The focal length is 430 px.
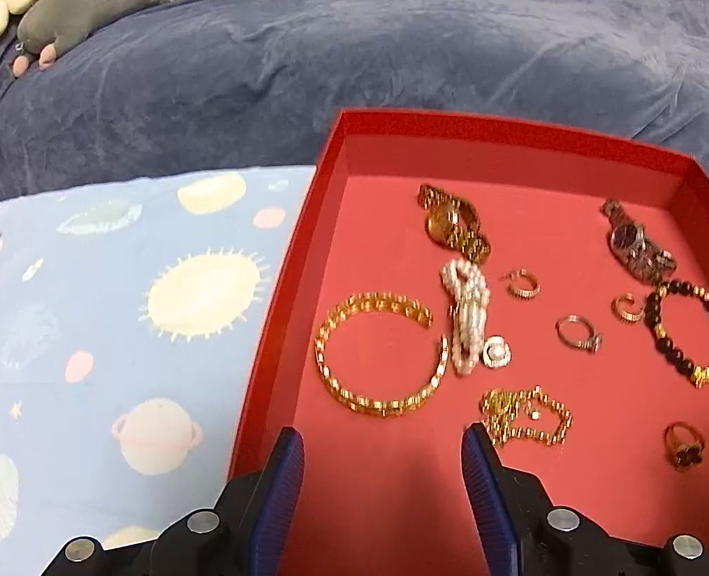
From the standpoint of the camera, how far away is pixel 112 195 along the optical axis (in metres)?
0.286

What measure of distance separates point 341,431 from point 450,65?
1.965ft

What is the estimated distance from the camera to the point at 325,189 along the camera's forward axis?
0.216 meters

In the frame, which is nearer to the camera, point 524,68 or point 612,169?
point 612,169

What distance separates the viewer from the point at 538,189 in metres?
0.261

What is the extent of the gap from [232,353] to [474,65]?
0.587 meters

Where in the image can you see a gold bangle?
(383,355)

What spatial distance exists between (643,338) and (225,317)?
8.23 inches

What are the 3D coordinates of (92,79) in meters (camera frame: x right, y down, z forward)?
(-0.493, -0.402, 0.635)

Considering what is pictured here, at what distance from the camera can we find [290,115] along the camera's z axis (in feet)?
2.161

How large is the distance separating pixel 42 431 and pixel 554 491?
231 mm

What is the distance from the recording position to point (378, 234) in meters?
0.237

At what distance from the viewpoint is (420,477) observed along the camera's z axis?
0.484 feet

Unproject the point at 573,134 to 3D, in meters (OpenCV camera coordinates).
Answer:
(0.131, -0.098, 0.230)

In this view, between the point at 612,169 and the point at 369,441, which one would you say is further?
the point at 612,169

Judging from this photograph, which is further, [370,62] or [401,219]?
[370,62]

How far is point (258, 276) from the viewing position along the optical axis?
0.729 ft

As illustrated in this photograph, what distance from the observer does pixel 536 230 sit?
23.7cm
